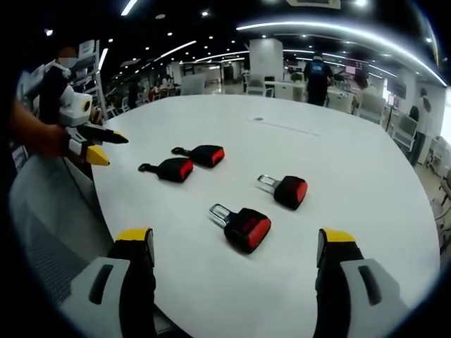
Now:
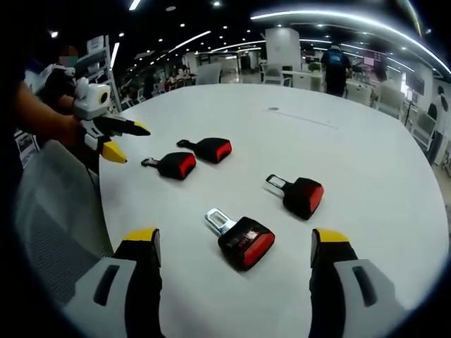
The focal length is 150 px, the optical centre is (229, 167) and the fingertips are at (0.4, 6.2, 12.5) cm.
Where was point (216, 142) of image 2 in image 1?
[211, 149]
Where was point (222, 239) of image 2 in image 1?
[226, 228]
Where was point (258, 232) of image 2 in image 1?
[258, 218]
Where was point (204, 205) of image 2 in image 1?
[205, 203]
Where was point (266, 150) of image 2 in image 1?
[255, 155]
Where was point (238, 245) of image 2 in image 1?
[243, 230]
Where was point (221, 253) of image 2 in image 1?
[226, 240]
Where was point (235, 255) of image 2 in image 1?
[239, 241]
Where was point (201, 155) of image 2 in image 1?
[197, 160]
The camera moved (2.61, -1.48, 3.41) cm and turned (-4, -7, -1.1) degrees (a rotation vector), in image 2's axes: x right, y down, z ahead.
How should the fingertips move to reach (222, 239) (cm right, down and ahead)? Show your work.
Match in image 1: (226, 228)
Lens distortion: too large to triangulate
Estimated depth ≈ 14.5 cm
Right of the camera ≈ -0.8 cm
Down from the camera ≈ 7.7 cm
From the fingertips = (right, down, depth) - fingertips = (-0.8, 7.7, 14.5) - (0.4, 6.2, 12.5) = (-1.2, 1.5, 2.0) cm
Between the fingers? no
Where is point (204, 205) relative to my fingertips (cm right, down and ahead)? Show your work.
Match in image 1: (205, 203)
Lens distortion: small
Without the rotation = (205, 203) rotated by (4, 7, 1.1) degrees = (223, 191)
Parallax in x = 223 - 204 = 19 px
Pixels from centre = 223 - 229 = -6 px
Depth = (focal length × move right - pixels from centre × move ahead) / parallax = (150 × 2.61 - (-6) × 3.41) / 19 = (391.5 - (-20.46)) / 19 = 411.96 / 19 = 21.7 cm
Right of the camera ≈ -3.8 cm
Down from the camera ≈ 5.8 cm
From the fingertips = (right, down, depth) - fingertips = (-3.8, 5.8, 21.7) - (0.4, 6.2, 12.5) = (-4.2, -0.4, 9.2) cm
Between the fingers? no
